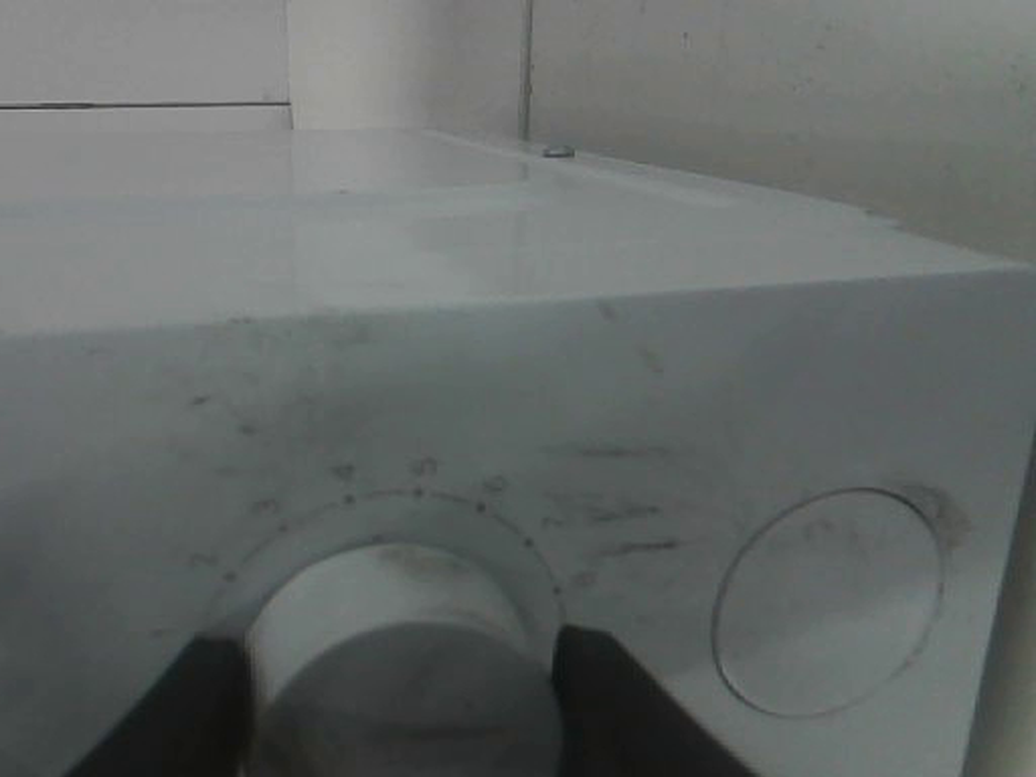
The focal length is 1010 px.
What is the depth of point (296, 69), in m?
0.84
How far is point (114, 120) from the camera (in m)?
0.79
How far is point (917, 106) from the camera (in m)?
0.18
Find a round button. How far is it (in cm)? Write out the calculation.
Position in the image: (830, 601)
Edge pixels: (728, 685), (925, 521)
Apparent size = sqrt((925 - 728)^2 + (685 - 521)^2) = 256 px
Real size ≈ 3.5 cm
Depth = focal length * real size / apparent size = 1010 * 3.5 / 256 = 13.8 cm
